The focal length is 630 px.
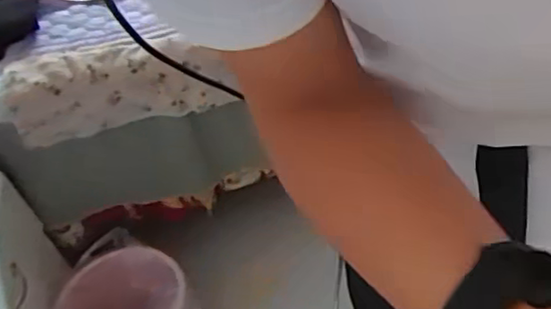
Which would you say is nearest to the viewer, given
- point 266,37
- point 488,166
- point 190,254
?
point 266,37

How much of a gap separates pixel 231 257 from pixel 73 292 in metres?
0.288

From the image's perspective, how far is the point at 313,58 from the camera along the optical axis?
0.326 m

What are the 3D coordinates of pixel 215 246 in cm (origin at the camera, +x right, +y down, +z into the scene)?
(-11.1, 17.6, 129.1)

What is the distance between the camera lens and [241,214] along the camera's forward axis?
1.336 meters

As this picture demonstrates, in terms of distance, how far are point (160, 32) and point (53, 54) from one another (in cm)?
18.0

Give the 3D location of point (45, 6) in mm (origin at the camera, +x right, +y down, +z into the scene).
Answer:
(-369, -245, 1096)

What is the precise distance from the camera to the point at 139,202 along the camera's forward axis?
1.230 metres

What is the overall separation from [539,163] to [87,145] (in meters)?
0.898

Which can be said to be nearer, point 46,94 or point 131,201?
point 46,94

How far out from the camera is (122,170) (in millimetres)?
1198

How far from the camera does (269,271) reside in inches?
52.59

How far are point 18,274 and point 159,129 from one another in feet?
1.141

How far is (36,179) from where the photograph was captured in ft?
3.625

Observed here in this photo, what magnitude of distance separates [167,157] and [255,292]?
32.2cm

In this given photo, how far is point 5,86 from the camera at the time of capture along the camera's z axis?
0.988 meters

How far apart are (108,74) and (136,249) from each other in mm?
383

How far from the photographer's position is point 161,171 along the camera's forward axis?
49.61 inches

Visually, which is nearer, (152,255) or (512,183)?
(512,183)

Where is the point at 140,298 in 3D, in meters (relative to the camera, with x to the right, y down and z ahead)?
(-0.245, 0.269, 1.282)

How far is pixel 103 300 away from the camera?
3.966 feet

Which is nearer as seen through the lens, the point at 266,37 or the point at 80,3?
the point at 266,37

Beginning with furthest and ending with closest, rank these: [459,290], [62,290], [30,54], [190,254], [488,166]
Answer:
1. [190,254]
2. [62,290]
3. [30,54]
4. [488,166]
5. [459,290]
